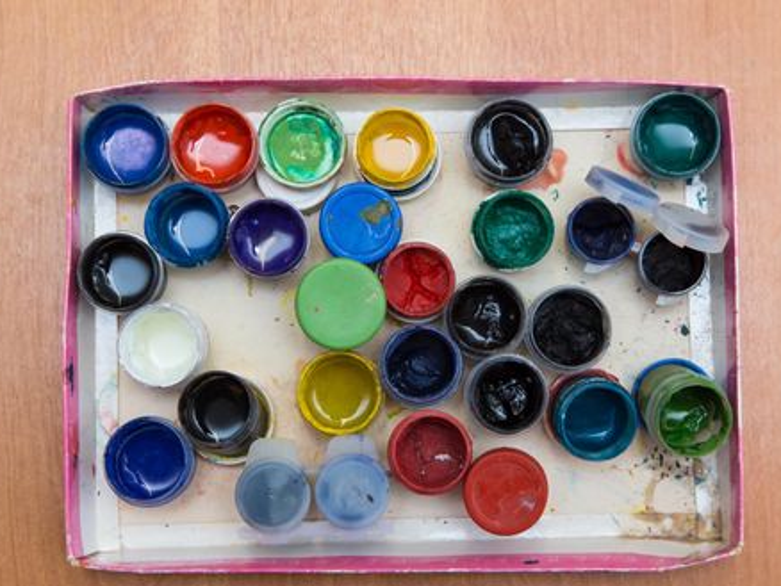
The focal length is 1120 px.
The distance separating the gouache jar near (223, 415) and the blue paint jar near (352, 483) is roughly 64 millimeters.
The distance separating the red paint jar near (505, 492) and the green paint jar near (683, 408) is roughly 84 millimeters.
From where the picture was taken, the gouache jar near (223, 415) is about 477 millimeters away.
Measured from the camera, the red paint jar near (505, 492) is 461 millimeters away.
